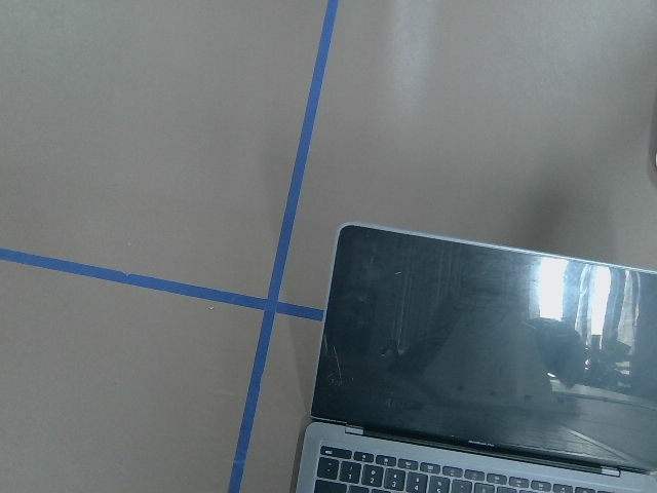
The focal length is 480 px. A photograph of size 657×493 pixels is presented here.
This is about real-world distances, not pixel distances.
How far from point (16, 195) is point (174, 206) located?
14.8cm

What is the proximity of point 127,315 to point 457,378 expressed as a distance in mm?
290

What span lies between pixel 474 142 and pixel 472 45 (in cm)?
9.5

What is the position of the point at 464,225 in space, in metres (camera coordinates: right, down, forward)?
(0.125, -0.021, 0.439)

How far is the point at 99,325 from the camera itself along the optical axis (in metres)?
0.43

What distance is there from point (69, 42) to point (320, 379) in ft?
1.30

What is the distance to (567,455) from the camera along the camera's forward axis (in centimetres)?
40.6

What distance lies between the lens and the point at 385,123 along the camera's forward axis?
17.66 inches

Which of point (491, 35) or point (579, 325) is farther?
point (491, 35)

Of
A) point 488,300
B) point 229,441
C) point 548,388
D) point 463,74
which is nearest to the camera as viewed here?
point 488,300

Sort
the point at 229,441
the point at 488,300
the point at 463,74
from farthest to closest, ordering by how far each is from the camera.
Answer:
the point at 463,74 → the point at 229,441 → the point at 488,300

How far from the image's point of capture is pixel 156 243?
438mm

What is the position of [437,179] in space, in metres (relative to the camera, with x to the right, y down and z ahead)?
(0.101, -0.064, 0.443)

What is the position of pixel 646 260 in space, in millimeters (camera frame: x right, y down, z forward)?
(290, 11, 434)

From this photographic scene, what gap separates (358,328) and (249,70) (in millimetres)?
272

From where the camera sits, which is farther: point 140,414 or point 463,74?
point 463,74

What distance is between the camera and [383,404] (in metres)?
0.39

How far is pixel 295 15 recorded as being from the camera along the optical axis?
460mm

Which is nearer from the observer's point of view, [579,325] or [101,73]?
[579,325]

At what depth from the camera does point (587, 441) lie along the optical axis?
1.291ft

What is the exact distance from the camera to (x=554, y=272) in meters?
0.31

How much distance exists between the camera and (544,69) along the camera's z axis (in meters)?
0.45

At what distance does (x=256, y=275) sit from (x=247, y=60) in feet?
0.68
